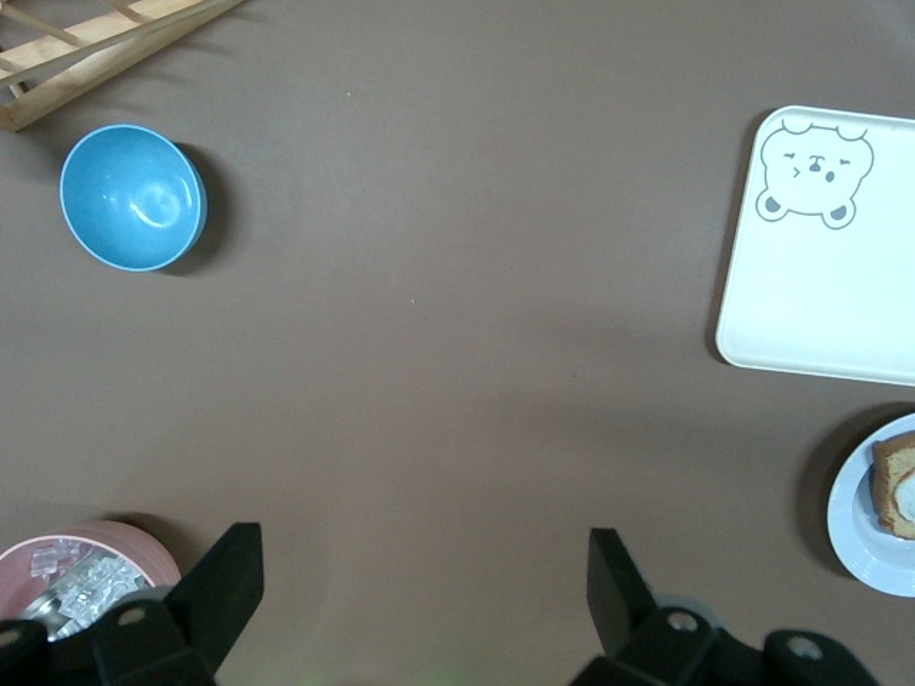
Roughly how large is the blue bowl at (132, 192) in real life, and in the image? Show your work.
Physical size: about 13.4 cm
Opposite edges: (83, 246), (179, 150)
Apparent size = sqrt((179 - 83)^2 + (246 - 150)^2) = 136 px
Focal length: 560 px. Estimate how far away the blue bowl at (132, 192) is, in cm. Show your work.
Depth = focal length * physical size / apparent size = 560 * 13.4 / 136 = 55.2 cm
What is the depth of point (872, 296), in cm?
58.5
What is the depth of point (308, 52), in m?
0.547
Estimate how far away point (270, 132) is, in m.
0.561
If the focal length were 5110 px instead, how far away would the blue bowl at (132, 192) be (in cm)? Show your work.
Depth = focal length * physical size / apparent size = 5110 * 13.4 / 136 = 503.5 cm
